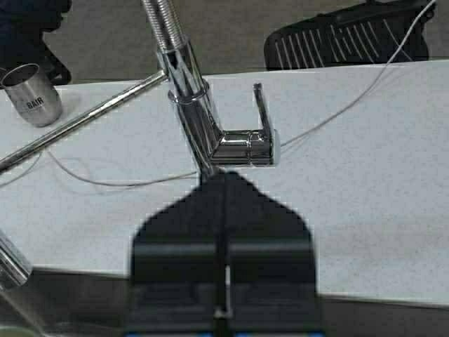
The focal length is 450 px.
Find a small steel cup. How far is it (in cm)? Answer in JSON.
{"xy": [31, 95], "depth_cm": 83.0}
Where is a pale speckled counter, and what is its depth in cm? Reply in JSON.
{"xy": [364, 183], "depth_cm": 60.5}
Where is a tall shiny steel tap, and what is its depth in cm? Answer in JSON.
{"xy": [204, 126], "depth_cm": 42.3}
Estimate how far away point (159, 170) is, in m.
0.70
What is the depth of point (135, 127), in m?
0.79
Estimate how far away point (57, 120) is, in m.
0.87
